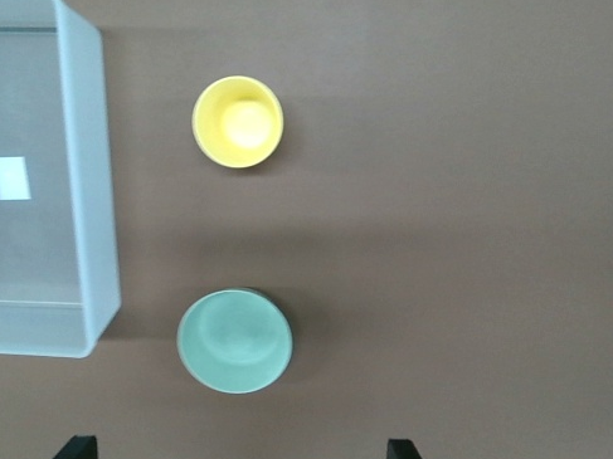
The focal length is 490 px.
Give the depth of the spot at column 556, row 260 relative to the camera. Measure in cm. Roughly is fine. Just the number. Answer: 54
Next, the distance between the spot at column 44, row 273 and the spot at column 306, row 78. Measure in cm. Roughly is fine. Just the number. Answer: 36
please estimate depth for the spot at column 410, row 215
Measure in cm. Roughly is fine. Just the number. Answer: 53
